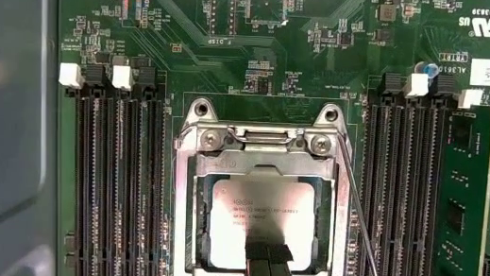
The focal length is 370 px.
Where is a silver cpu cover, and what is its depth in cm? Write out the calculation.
Location: (267, 182)
Edges: (175, 195), (348, 197)
Apparent size = √((348 − 175)² + (197 − 195)²) = 173 px
Real size ≈ 7.6 cm
Distance = focal length × real size / apparent size = 370 × 7.6 / 173 = 16.3 cm
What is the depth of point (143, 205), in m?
0.163
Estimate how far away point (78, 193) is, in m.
0.161
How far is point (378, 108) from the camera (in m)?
0.157
